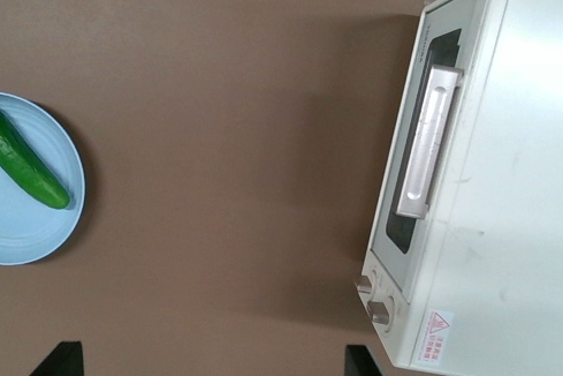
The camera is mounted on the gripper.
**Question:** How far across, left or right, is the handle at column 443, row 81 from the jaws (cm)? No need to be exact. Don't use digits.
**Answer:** right by seventeen centimetres

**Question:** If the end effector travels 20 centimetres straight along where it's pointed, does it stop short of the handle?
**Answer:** yes

